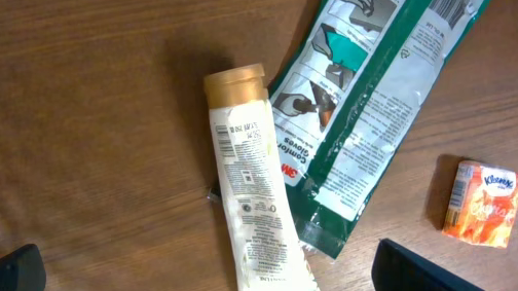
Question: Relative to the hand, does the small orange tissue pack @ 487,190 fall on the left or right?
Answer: right

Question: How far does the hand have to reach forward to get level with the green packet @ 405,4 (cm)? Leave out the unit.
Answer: 24.2

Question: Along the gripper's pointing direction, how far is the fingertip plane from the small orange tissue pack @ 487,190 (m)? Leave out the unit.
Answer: 0.190

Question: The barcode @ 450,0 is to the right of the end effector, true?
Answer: yep

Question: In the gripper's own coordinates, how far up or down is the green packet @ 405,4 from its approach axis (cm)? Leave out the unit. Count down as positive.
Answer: -5.4

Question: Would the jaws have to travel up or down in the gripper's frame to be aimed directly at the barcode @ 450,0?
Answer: up

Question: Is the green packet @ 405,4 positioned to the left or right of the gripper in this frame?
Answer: right

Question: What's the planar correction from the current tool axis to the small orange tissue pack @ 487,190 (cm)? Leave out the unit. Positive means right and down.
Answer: 26.1, 10.5

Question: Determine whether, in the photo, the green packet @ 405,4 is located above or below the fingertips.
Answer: above

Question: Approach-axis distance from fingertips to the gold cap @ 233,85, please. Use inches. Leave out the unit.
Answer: 6.4

